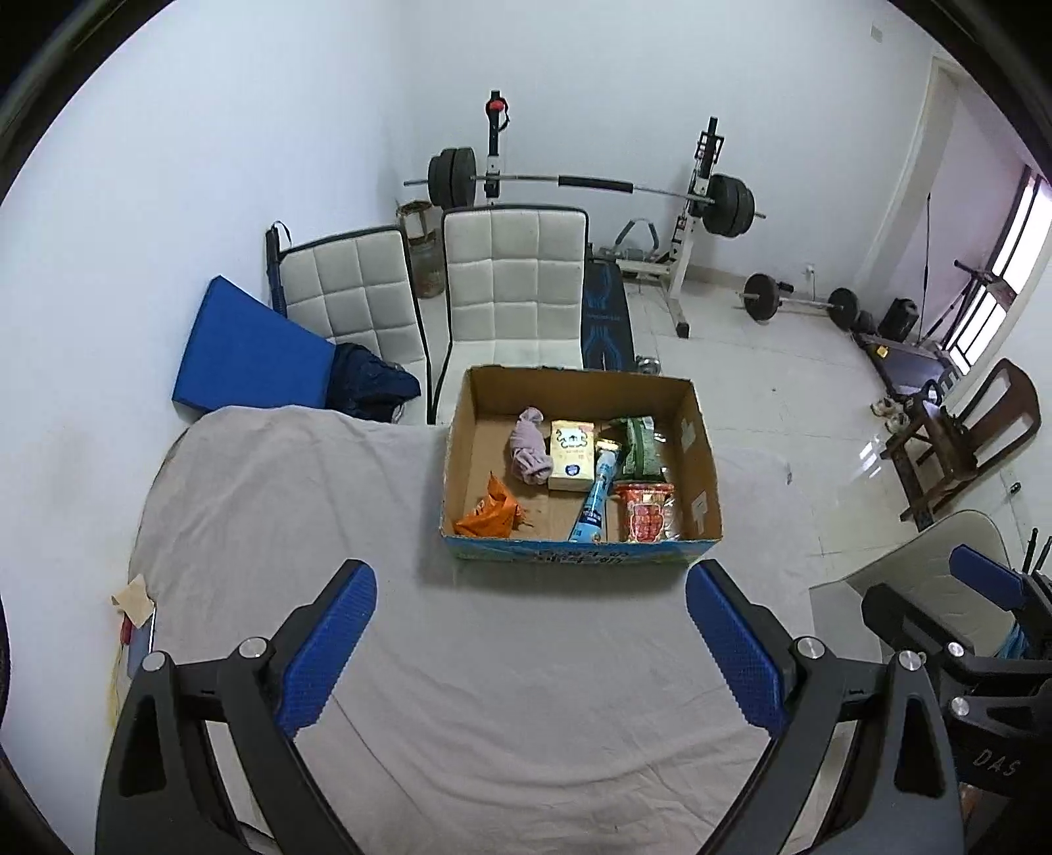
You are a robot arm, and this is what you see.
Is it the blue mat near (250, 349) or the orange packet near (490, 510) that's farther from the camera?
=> I'd go with the blue mat.
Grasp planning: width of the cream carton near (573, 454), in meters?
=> About 0.063 meters across.
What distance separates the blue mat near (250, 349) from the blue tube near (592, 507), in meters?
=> About 0.799 meters apart.
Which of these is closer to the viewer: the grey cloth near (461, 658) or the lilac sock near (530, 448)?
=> The grey cloth.
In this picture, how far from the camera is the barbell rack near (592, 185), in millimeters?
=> Roughly 1509 millimeters.
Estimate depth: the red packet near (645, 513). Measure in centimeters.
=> 52.6 centimeters or so.
